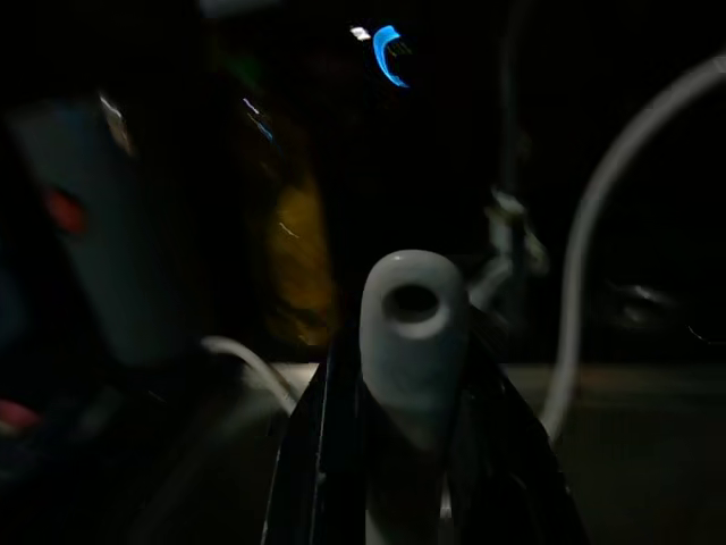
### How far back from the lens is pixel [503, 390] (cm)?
7.6

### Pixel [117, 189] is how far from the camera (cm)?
38.8

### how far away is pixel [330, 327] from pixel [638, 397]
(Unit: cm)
26.1

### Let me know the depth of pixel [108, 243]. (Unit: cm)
39.6

